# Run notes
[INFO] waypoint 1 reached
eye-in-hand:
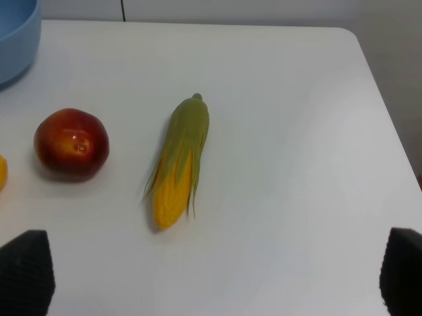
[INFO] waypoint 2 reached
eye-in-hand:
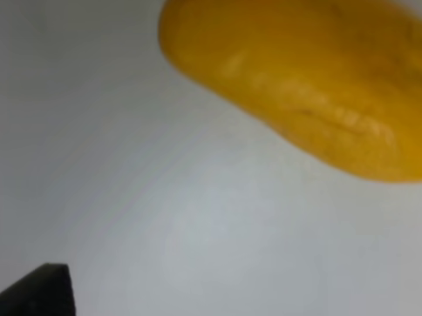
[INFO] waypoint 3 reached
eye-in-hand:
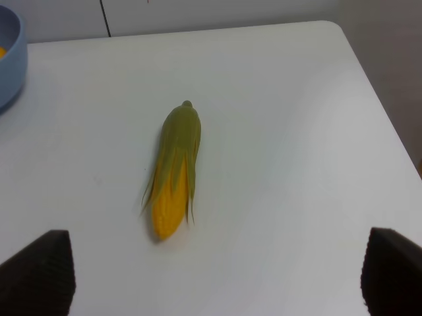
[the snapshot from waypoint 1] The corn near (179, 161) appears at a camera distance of 0.44 metres.
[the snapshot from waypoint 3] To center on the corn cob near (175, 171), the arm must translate left.
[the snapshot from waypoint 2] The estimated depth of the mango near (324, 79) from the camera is 0.17 metres.
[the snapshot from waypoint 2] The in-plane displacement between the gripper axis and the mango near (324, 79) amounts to 0.02 metres right and 0.03 metres up.
